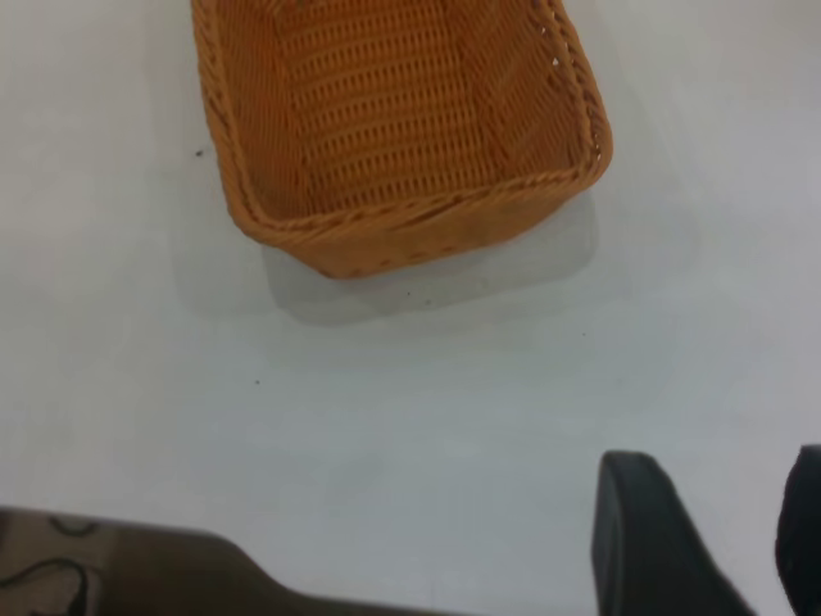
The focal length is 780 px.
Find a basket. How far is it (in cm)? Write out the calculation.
Position in the image: (423, 223)
Opposite edges: (212, 139), (611, 139)
Size in the image = 611 - 212 = 399 px
True size ≈ 20.6 cm
Depth = focal length × true size / size in the image = 780 × 20.6 / 399 = 40.3 cm
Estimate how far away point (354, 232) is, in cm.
37.6
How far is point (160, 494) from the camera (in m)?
0.431
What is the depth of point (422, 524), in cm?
41.6
